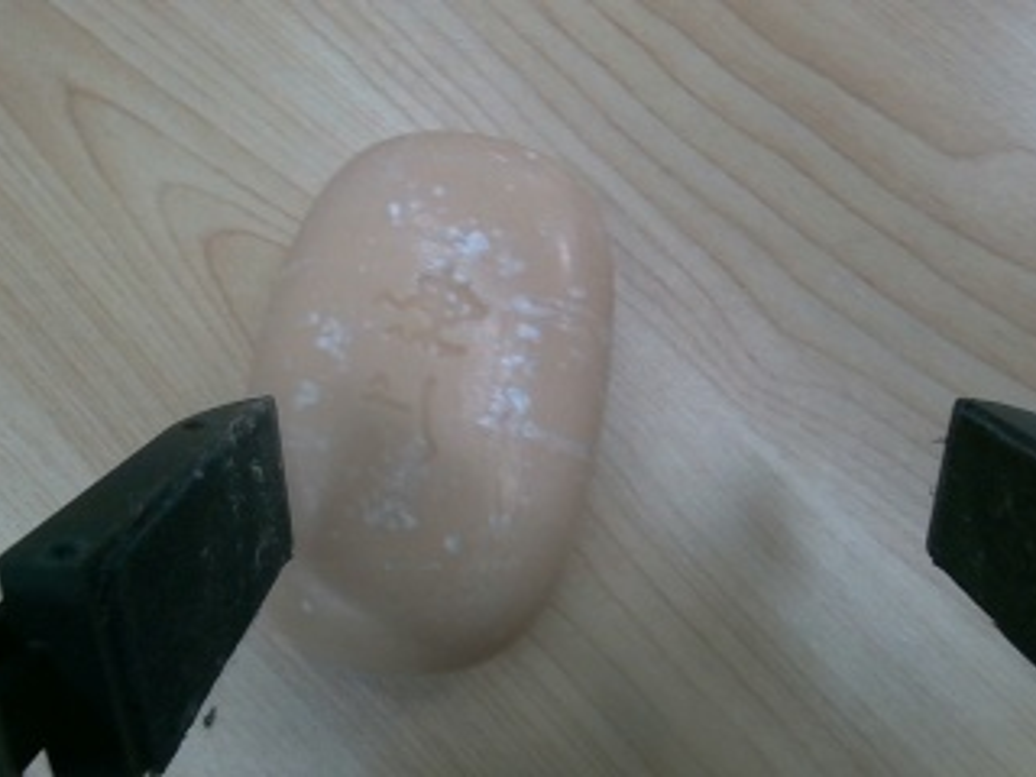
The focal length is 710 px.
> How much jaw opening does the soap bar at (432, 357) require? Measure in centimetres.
5.5 cm
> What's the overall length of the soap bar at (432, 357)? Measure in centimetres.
9.1 cm
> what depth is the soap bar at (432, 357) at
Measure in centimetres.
11.4 cm
